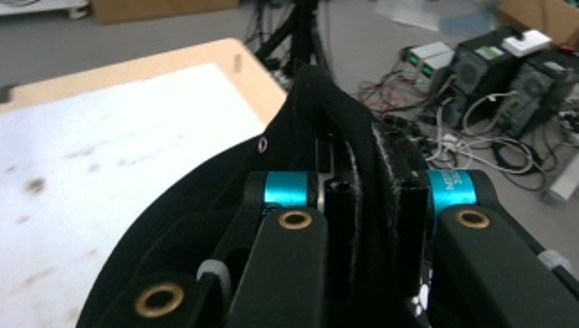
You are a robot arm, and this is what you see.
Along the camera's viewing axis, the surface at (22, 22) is one hundred ninety-one centimetres out.
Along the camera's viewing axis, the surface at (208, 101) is seventy-one centimetres out.
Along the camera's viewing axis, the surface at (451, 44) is two hundred eleven centimetres out.
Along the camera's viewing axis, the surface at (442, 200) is eight centimetres out.
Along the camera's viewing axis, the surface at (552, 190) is one hundred thirty-five centimetres out.
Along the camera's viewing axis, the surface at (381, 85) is one hundred eighty-one centimetres out.
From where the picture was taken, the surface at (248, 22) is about two hundred eight centimetres away.
